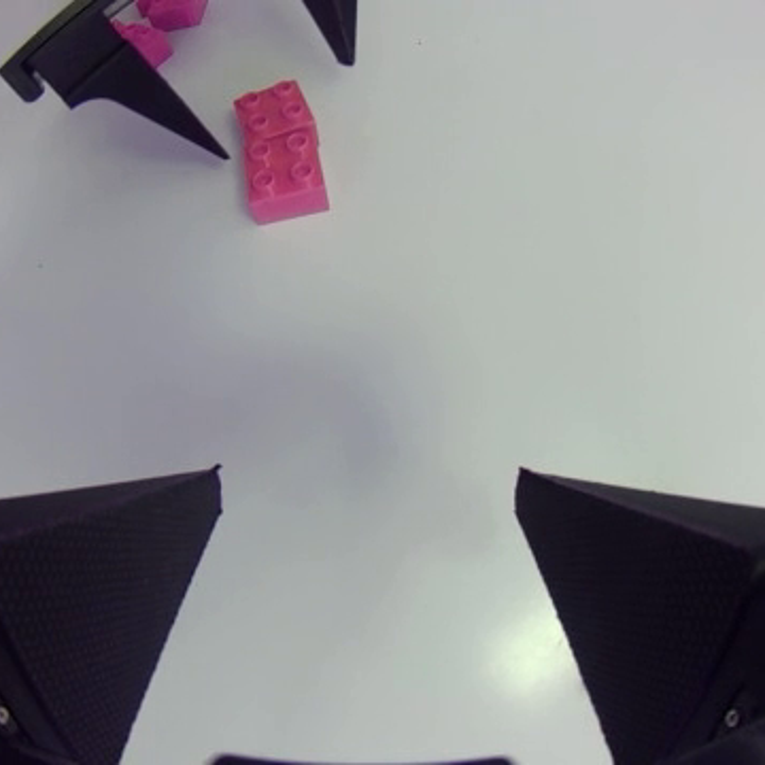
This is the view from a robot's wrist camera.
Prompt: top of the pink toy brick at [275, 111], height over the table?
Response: Approx. 0.023m

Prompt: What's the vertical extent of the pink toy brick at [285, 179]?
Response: Approx. 0.021m

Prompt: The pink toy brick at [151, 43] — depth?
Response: Approx. 0.213m

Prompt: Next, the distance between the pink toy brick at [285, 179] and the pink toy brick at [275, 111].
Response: Approx. 0.038m

